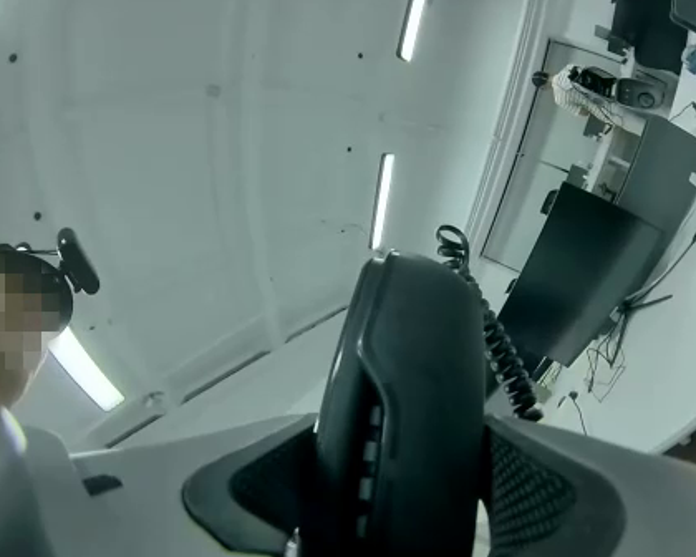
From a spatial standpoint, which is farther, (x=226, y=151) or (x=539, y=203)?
(x=539, y=203)

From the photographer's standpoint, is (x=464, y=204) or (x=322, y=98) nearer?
(x=322, y=98)

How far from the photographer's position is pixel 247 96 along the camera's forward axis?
5.875 ft

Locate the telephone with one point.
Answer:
(406,458)

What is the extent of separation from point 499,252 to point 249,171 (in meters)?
3.757

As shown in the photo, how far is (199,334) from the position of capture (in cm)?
256.1

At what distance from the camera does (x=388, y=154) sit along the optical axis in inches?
99.38

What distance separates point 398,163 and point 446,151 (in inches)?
29.23

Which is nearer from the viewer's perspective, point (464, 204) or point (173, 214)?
point (173, 214)

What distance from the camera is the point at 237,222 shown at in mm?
2400

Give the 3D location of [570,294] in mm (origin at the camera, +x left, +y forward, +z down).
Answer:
(-729, 628, 40)

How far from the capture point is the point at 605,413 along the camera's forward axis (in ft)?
1.484

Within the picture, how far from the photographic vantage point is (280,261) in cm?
298.0

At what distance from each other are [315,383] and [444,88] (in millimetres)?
4362

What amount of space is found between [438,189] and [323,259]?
6.831 ft

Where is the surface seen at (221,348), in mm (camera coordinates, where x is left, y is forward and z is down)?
(1555, 2887, 822)

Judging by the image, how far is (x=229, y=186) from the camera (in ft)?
7.140

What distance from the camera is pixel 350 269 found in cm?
403.3
